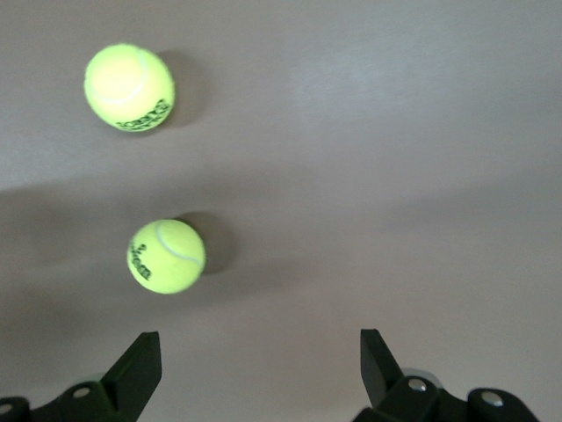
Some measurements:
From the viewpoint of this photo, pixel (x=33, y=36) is 301 millimeters away.
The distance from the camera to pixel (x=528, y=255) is 344 millimeters.
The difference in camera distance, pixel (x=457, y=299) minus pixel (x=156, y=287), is 61 millimeters.
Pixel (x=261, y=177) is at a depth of 328 millimeters.
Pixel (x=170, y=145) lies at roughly 322 millimeters from the camera.
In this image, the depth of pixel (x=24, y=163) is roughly 325 millimeters.
